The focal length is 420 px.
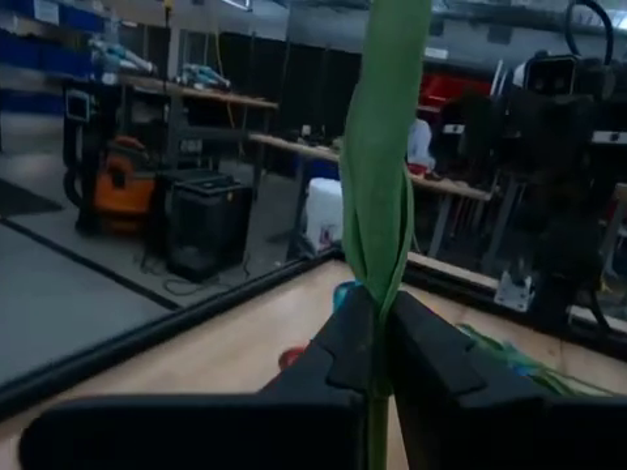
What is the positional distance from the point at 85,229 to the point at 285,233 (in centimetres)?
137.7

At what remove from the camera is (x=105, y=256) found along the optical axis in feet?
8.327

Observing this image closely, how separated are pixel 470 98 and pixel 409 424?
30.9 cm

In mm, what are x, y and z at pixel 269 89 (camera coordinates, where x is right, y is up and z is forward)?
(-445, 1500, 4416)

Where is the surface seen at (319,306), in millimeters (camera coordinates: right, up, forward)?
(9, -97, 577)

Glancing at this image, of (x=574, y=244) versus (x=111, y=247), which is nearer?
(x=574, y=244)

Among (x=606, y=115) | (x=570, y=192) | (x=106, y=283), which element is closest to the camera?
(x=606, y=115)

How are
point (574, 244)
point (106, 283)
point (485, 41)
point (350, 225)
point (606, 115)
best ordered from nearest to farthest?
1. point (350, 225)
2. point (606, 115)
3. point (574, 244)
4. point (106, 283)
5. point (485, 41)

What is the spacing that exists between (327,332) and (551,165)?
0.315 metres

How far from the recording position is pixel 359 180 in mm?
101

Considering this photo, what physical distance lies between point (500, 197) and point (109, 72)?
3.122m

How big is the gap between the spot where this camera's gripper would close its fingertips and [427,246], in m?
3.133

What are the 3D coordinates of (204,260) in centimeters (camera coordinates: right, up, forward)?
(-61.5, -14.5, 245.9)

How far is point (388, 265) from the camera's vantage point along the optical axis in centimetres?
10.2

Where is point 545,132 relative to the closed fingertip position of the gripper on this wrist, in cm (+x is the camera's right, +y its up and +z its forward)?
(15.9, 9.9, 20.3)

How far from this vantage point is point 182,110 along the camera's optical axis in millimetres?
3474

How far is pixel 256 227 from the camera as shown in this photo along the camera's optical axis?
3439 millimetres

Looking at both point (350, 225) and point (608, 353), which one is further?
point (608, 353)

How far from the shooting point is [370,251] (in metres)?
0.102

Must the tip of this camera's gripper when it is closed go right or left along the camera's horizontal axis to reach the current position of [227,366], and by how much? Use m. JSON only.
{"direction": "left", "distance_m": 0.103}

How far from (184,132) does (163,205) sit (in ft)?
3.802

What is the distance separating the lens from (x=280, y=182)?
433.5 cm

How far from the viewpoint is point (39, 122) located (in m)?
4.386

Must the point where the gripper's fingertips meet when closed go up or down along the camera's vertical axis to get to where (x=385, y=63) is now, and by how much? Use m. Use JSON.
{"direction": "up", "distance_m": 0.058}

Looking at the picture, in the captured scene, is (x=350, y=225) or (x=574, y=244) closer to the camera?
(x=350, y=225)

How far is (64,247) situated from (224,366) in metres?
2.532

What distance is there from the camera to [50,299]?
201.8cm
